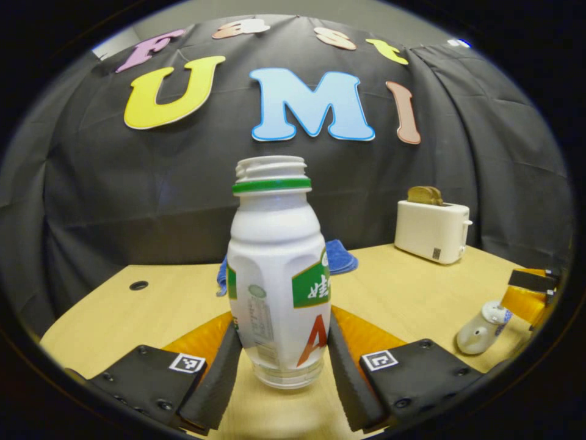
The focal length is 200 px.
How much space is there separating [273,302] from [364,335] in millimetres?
61

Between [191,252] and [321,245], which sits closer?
[321,245]

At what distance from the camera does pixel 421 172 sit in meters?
0.616

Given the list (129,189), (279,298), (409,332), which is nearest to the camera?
(279,298)

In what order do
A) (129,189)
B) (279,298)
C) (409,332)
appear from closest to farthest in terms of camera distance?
1. (279,298)
2. (409,332)
3. (129,189)

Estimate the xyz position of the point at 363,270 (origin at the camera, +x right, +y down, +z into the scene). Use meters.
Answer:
(0.183, 0.145, 0.464)

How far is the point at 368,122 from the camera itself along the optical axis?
21.44 inches

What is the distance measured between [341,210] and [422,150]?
0.462 meters

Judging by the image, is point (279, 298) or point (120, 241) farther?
point (120, 241)

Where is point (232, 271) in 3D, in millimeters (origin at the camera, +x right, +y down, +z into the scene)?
(-29, 28, 89)

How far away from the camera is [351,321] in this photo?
0.108m

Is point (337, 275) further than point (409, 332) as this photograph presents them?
Yes

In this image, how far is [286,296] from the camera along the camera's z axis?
8.2 cm

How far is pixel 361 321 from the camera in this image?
106mm

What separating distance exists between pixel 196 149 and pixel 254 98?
247 millimetres

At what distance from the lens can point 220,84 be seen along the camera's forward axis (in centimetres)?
44.0

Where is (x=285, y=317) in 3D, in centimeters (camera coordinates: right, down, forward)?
(-0.3, 5.3, 8.3)

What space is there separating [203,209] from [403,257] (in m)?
0.610

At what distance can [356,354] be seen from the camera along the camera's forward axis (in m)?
0.072

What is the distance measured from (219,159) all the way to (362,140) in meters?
0.443

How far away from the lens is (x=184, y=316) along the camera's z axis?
11.23 inches

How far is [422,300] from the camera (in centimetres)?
28.6

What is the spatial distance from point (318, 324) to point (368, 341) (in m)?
0.031
